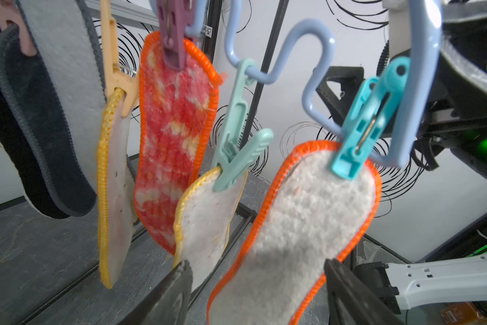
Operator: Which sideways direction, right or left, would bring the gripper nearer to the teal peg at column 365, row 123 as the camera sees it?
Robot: Right
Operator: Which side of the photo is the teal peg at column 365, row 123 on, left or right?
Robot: Right
